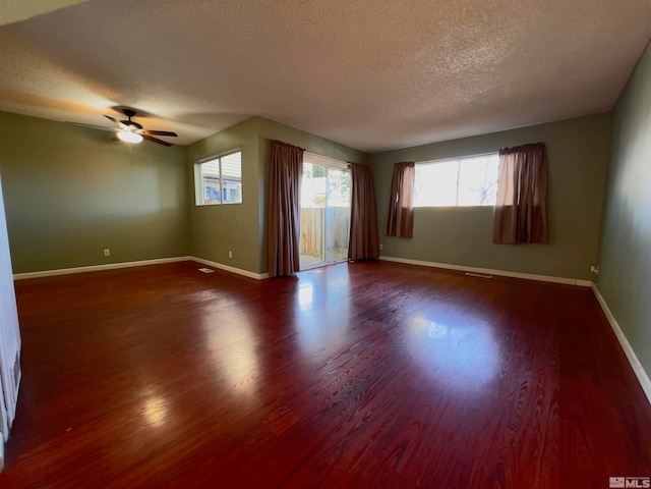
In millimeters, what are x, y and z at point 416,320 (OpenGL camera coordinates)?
(909, -757, -2578)

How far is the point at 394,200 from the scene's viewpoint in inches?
225

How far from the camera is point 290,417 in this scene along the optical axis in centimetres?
133

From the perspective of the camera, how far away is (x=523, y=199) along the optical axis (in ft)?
13.7

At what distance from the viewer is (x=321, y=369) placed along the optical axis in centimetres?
176

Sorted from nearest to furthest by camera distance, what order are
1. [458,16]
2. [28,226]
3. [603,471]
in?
[603,471] → [458,16] → [28,226]

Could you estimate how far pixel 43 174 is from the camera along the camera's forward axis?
161 inches

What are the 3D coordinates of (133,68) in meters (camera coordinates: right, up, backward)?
(-1.91, 1.74, -2.56)

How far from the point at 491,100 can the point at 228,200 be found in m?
4.33

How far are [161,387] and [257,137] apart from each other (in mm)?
3458

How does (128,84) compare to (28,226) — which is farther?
(28,226)

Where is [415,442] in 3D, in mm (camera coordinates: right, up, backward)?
(415, -913, -1190)

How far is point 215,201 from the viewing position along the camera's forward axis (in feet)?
17.0

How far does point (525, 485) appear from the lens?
39.1 inches

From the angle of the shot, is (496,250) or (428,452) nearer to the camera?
(428,452)

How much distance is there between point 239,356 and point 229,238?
10.4 ft

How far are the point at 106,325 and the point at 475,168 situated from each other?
5802 millimetres

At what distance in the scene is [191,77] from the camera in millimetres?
2734

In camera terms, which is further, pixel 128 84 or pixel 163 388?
pixel 128 84

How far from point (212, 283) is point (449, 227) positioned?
441cm

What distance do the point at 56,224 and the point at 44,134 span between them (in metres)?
1.40

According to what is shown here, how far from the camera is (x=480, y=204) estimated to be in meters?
4.74

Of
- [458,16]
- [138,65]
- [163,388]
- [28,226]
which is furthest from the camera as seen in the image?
[28,226]
